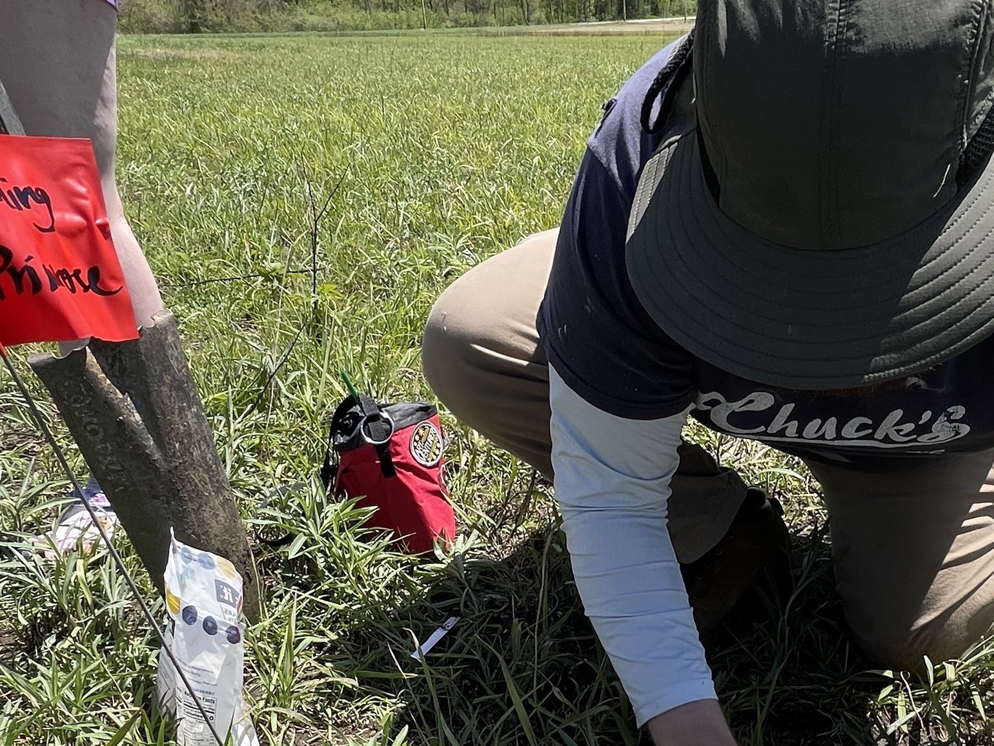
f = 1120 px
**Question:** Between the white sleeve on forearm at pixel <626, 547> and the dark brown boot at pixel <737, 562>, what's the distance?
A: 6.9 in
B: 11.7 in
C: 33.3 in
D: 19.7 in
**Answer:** B

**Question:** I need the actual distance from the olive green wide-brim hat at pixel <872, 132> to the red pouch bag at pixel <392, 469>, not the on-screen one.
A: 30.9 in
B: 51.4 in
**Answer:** A

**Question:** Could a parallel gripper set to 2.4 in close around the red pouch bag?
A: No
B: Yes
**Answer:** A

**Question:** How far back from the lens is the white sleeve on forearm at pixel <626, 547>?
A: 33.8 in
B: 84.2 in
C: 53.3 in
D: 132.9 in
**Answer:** A

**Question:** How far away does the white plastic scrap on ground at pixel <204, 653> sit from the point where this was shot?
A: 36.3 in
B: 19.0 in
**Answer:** A

